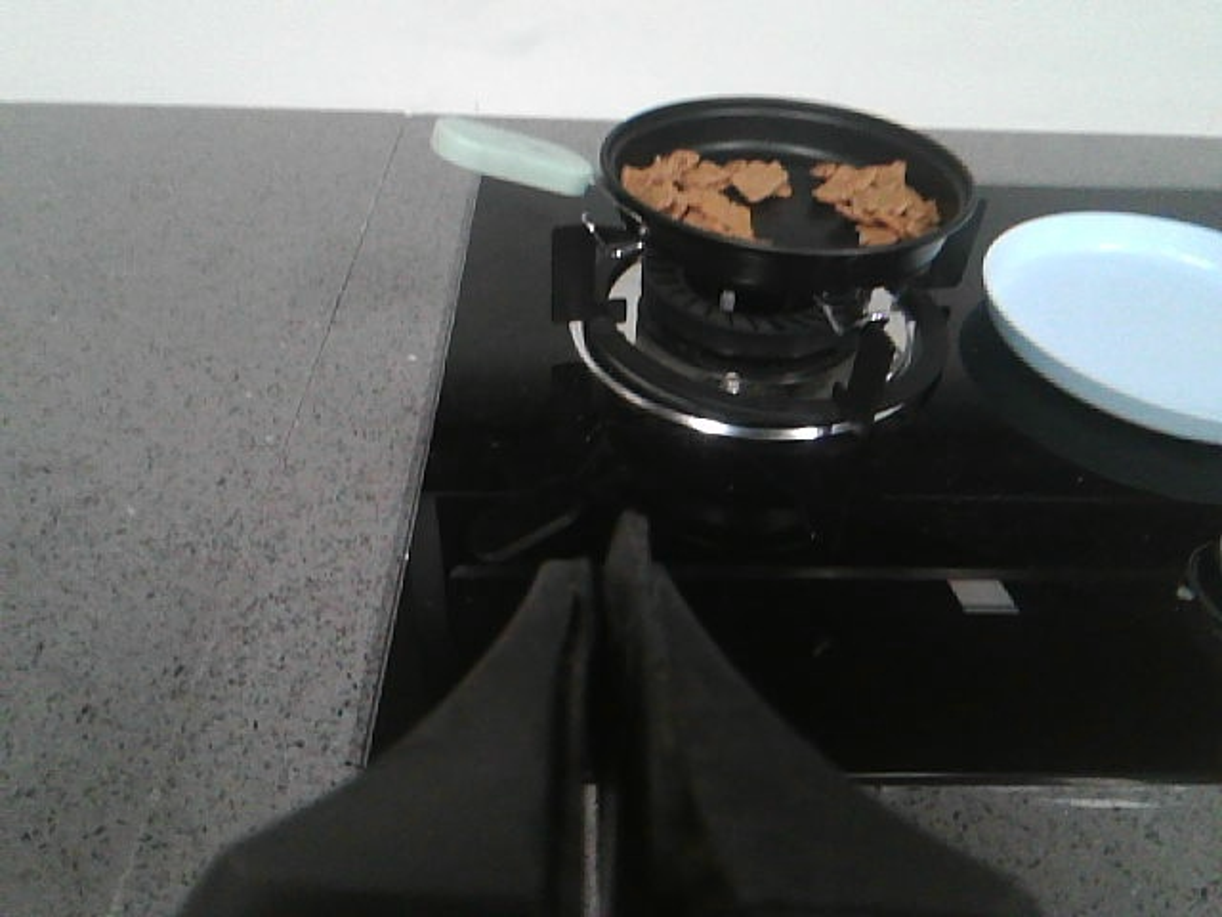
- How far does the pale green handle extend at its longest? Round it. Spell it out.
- six centimetres
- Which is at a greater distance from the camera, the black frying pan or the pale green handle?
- the black frying pan
